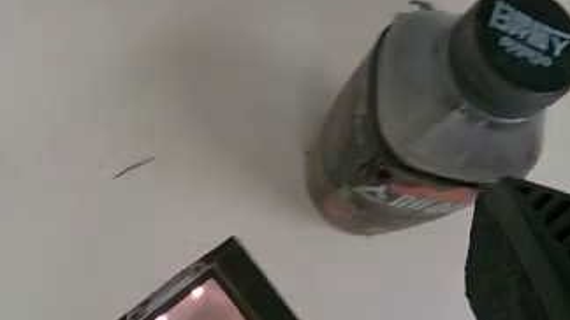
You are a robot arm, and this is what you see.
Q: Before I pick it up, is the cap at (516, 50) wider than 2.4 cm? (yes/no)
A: Yes.
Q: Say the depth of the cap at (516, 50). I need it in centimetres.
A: 21.2 cm.
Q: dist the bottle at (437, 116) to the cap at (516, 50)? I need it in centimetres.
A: 3.6 cm.
